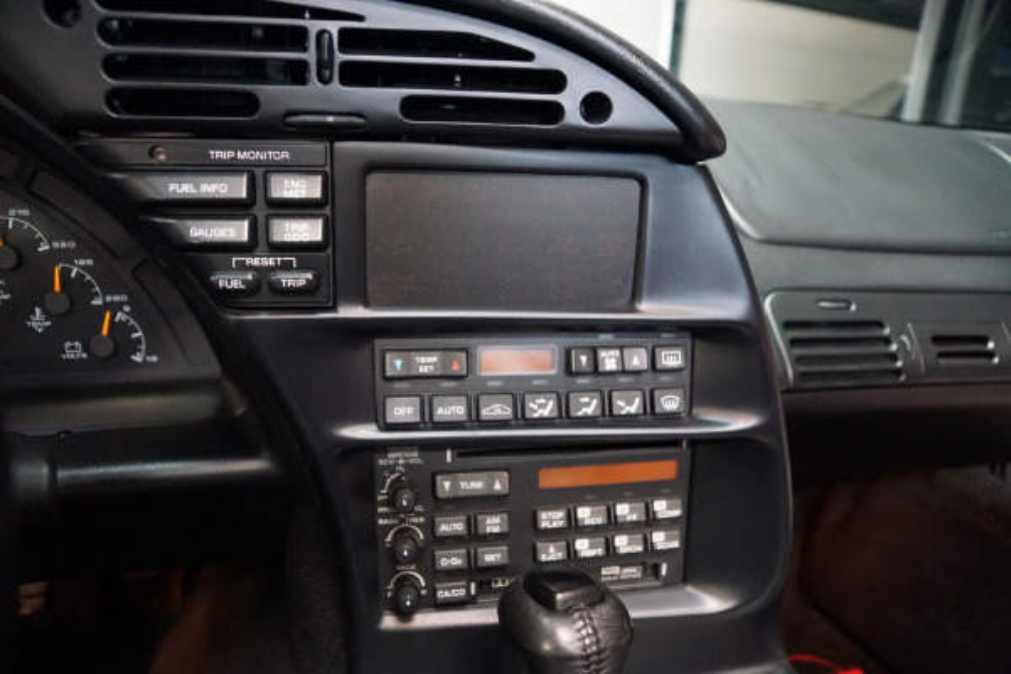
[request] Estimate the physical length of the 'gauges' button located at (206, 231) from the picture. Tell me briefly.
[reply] Looks like 0.061 m.
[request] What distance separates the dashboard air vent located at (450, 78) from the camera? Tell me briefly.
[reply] Around 0.650 m.
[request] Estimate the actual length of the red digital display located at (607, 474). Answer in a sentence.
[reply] It's about 0.087 m long.
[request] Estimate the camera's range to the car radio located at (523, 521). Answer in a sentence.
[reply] It's about 0.701 m away.
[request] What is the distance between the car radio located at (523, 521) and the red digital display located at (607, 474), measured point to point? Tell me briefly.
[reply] 0.062 m or so.
